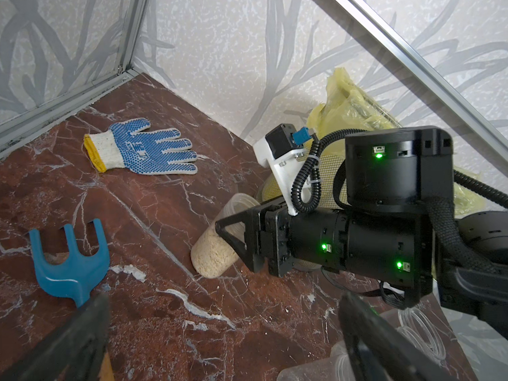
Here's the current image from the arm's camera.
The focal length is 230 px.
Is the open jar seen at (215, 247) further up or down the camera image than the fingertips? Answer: up
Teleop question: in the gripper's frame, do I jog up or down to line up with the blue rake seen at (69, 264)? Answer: down
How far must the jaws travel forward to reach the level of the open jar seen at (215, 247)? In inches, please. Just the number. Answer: 7.2
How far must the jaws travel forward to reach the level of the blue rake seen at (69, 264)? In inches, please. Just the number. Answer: 4.8
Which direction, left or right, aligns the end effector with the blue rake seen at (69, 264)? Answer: left
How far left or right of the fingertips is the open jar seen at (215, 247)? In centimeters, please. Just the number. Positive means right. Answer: -1.5
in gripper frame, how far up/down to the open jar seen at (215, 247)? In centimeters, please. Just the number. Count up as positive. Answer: -13.8
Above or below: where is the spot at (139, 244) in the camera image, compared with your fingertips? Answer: above
